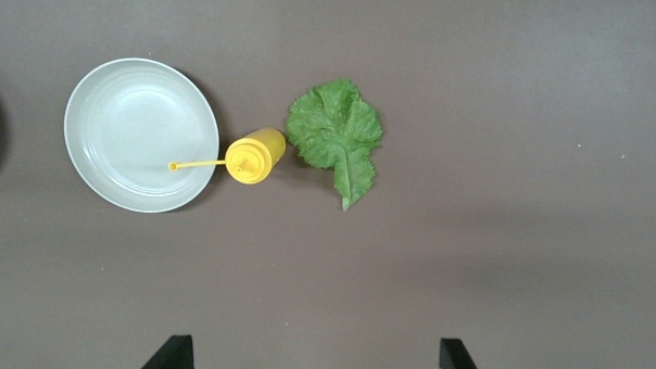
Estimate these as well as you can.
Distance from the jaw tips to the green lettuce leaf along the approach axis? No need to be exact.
40 cm
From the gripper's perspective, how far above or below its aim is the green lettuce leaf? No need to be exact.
up 10 cm
